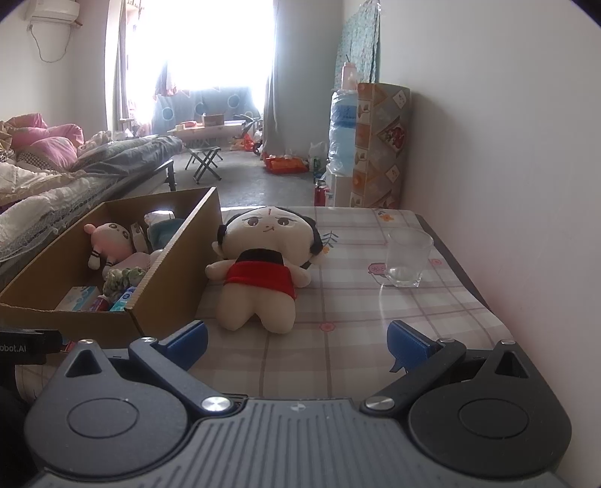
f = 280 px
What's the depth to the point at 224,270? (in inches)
14.4 in
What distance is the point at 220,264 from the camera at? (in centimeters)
36.9 cm
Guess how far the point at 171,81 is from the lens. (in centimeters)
302.9 cm
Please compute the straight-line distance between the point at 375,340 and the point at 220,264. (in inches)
8.8 in
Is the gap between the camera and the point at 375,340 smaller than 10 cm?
no
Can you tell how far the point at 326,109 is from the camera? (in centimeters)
247.3 cm
